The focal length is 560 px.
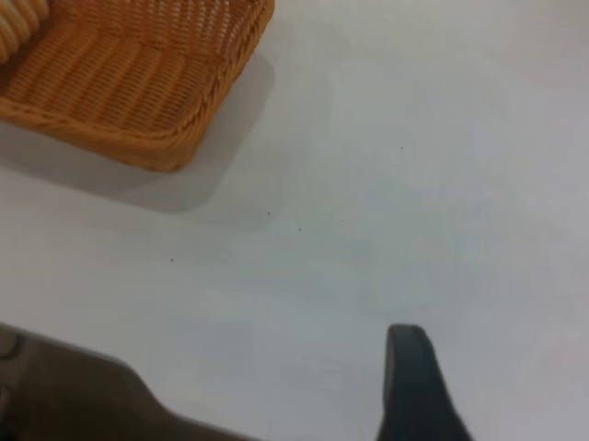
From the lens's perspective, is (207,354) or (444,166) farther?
(444,166)

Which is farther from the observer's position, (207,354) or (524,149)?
(524,149)

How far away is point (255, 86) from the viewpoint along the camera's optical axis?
538 mm

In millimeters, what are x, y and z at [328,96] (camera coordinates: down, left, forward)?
(-125, -37, 540)

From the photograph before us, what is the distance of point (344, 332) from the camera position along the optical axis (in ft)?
1.420

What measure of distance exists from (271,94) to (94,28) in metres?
0.180

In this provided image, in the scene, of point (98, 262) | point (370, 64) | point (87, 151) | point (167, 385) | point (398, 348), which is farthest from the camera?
point (370, 64)

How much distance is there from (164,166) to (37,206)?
4.30 inches

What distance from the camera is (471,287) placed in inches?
18.07

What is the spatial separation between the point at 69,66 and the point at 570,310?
1.578 feet

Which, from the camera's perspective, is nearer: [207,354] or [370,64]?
[207,354]

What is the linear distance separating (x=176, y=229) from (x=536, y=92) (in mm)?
378

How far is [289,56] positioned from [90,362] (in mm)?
339

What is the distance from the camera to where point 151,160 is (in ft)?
1.431

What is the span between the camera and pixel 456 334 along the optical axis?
43.9 cm

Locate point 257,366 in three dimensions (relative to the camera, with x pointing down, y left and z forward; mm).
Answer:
(105, 24, 416)

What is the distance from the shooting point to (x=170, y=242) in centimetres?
45.6

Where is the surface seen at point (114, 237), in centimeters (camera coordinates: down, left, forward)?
(1.0, 14.1, 45.4)

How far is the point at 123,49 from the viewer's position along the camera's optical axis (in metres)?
0.530

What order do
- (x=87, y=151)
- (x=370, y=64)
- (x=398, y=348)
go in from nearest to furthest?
1. (x=398, y=348)
2. (x=87, y=151)
3. (x=370, y=64)

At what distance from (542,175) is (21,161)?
461 millimetres

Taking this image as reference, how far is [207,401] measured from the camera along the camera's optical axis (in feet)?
1.320

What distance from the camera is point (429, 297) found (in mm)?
452
